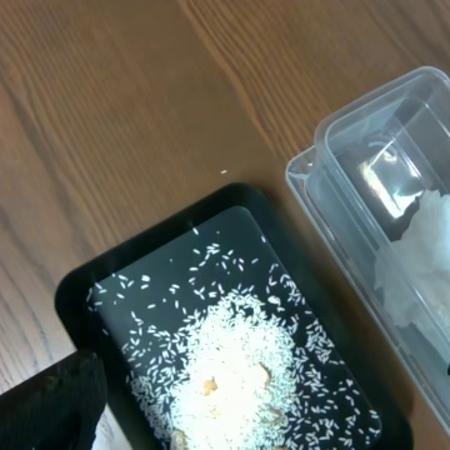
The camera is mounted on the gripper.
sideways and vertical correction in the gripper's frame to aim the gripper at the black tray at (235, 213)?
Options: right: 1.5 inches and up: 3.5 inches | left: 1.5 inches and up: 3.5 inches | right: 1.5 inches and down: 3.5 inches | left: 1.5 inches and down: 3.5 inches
left: 1.5 inches and down: 3.5 inches

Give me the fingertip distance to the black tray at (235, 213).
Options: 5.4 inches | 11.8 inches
11.8 inches

